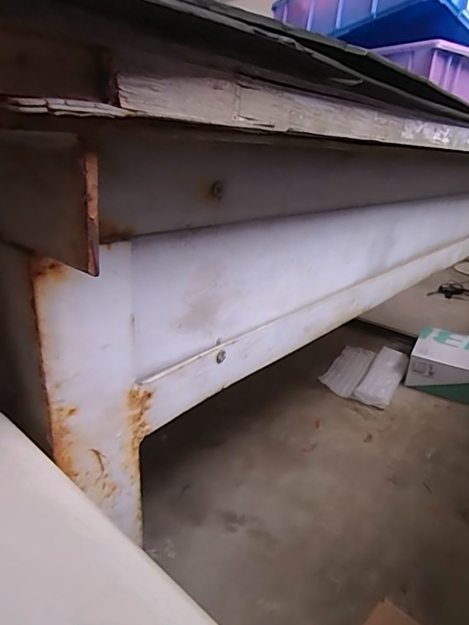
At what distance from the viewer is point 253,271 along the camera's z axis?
0.958ft

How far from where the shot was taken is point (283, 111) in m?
0.17

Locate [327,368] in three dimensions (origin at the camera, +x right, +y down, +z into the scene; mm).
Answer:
(340, 203, 1567)

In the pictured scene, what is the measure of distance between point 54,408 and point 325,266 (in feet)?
0.80

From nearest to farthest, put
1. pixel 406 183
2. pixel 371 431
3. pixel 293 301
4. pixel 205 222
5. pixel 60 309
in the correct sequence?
1. pixel 60 309
2. pixel 205 222
3. pixel 293 301
4. pixel 406 183
5. pixel 371 431

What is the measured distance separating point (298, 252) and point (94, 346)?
178 millimetres

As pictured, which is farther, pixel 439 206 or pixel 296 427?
pixel 296 427

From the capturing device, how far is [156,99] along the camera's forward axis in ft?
0.42

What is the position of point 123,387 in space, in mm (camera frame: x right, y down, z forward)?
(-59, 39, 226)

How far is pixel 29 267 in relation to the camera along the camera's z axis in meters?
0.17

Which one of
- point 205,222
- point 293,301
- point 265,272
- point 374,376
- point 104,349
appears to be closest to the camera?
point 104,349

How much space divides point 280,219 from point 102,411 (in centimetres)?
16.9

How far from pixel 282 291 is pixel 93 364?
0.528 feet

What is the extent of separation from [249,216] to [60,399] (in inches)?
6.02

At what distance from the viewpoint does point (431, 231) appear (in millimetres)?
574

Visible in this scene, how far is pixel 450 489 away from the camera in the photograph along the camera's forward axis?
101.7 centimetres

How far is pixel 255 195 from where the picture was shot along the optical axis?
10.37 inches

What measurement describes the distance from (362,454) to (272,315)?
0.96 metres

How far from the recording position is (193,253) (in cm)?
24.6

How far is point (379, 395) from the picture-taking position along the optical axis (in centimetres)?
133.6

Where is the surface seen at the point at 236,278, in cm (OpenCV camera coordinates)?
(0.1, -2.2, 28.1)

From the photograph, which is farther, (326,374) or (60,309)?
(326,374)

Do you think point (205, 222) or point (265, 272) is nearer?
point (205, 222)
